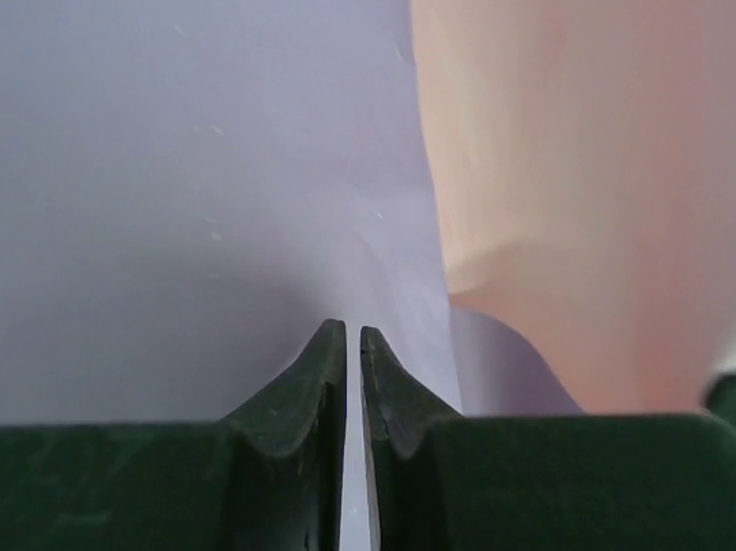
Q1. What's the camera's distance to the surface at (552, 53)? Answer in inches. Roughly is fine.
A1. About 7 in

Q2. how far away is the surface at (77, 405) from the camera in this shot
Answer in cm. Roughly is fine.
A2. About 15 cm

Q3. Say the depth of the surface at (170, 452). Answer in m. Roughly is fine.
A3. About 0.03 m

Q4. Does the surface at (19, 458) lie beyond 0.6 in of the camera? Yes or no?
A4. Yes

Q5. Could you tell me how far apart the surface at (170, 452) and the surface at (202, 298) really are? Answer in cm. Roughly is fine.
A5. About 14 cm

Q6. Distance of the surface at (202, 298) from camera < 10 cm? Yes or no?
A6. No

